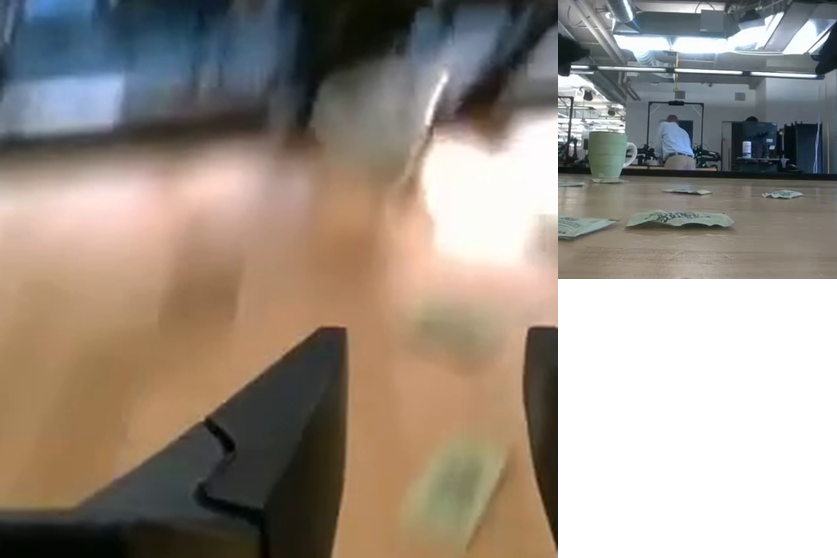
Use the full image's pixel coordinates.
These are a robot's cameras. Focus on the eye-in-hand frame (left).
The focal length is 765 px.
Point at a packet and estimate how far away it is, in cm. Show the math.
Position in the image: (455, 491)
Opposite edges: (422, 475), (487, 507)
Size in pixels = sqrt((487 - 422)^2 + (507 - 475)^2) = 72 px
True size ≈ 3.2 cm
Distance = focal length * true size / size in pixels = 765 * 3.2 / 72 = 34.0 cm
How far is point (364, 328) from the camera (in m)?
0.45
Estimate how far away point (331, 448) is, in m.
0.09
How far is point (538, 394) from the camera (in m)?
0.10
